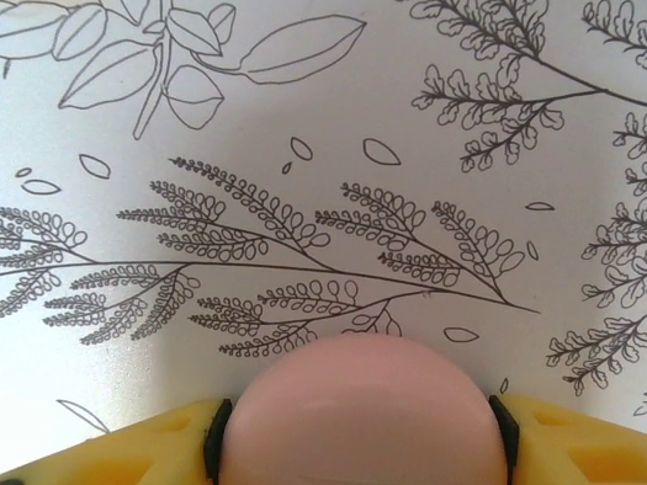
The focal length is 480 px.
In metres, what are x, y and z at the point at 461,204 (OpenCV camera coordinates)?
(0.024, -0.006, 0.082)

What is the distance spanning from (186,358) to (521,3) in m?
0.084

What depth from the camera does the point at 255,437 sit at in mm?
78

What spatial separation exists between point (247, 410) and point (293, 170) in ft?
0.133

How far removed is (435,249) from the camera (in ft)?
0.276

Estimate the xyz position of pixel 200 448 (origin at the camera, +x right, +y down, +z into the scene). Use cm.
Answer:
(-1.9, 3.1, 7.4)

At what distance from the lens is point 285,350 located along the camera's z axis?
0.091 m

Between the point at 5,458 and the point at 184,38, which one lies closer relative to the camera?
the point at 184,38

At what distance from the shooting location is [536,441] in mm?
70

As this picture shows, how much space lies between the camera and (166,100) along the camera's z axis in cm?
7.9

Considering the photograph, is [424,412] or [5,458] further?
[5,458]

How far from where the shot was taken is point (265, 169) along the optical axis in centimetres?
8.1

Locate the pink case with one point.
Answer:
(362, 400)

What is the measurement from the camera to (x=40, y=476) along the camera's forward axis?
0.066m

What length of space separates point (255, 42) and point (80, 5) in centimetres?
2.7

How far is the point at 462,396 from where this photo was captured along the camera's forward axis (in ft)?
0.254
